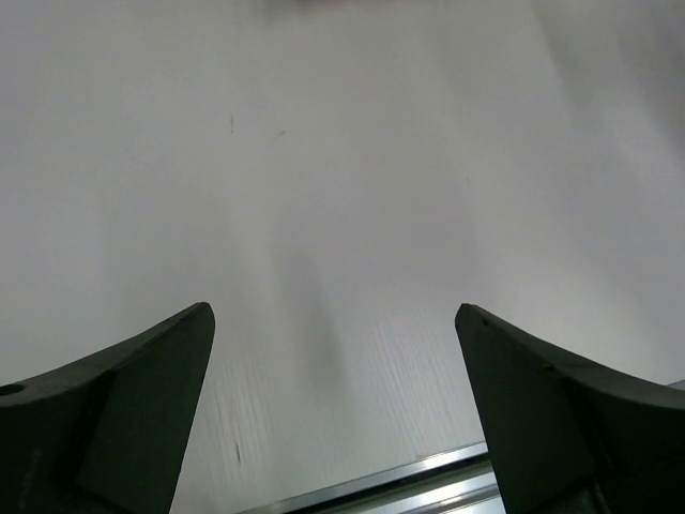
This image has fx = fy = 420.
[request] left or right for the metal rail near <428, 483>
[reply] right
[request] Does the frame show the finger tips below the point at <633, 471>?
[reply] no
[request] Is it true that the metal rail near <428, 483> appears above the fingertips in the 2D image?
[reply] no
